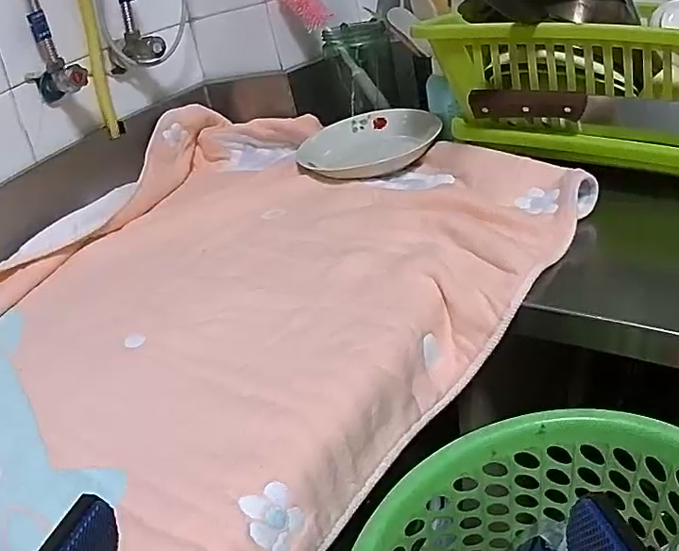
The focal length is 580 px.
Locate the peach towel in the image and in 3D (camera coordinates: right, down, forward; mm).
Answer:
(246,321), at (-74, 36, 456)

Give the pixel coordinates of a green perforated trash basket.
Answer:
(567, 443)

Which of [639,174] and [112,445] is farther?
[639,174]

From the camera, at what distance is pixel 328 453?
1.095 ft

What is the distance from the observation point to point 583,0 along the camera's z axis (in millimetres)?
532

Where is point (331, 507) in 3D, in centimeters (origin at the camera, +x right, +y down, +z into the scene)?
(-0.5, 13.8, 32.8)

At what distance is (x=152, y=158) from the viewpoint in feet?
2.49

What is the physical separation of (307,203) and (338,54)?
0.945ft

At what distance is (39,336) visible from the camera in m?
0.51

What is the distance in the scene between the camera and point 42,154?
686mm

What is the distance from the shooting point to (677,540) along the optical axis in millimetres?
322

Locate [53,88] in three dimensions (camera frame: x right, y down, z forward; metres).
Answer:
(-0.371, -0.254, 0.668)

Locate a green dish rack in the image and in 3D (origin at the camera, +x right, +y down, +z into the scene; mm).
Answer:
[623, 113], at (268, -160, 490)

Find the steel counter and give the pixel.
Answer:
(670, 283)

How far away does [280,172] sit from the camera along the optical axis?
2.383ft

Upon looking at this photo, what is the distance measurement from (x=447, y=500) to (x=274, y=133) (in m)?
0.59

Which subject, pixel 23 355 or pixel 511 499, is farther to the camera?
pixel 23 355

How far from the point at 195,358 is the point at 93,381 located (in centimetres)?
8.8

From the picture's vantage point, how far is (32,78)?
65.2cm

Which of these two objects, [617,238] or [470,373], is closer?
[470,373]

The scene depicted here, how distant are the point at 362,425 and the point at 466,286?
14.9 cm
